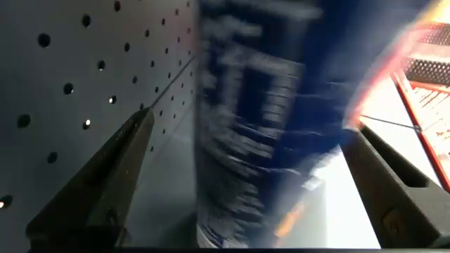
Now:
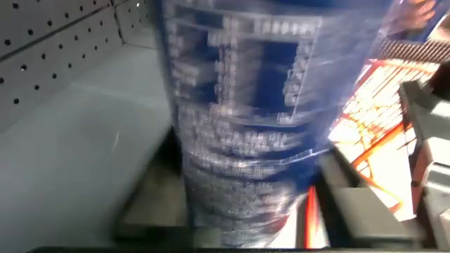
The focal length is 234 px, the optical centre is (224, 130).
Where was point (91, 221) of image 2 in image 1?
out of view
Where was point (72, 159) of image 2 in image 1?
out of view
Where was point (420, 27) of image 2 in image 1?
out of view
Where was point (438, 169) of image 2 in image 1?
out of view
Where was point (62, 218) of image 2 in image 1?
out of view
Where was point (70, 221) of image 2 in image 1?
out of view
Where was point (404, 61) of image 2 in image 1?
out of view
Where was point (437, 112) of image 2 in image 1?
out of view
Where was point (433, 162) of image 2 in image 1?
out of view
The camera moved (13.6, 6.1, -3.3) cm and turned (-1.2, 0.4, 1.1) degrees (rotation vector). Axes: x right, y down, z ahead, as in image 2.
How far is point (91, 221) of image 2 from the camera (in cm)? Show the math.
In image 1: out of view, so can't triangulate
Depth ≈ 16.1 cm
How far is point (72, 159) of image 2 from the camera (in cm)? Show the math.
In image 1: out of view, so can't triangulate
Depth ≈ 19.0 cm
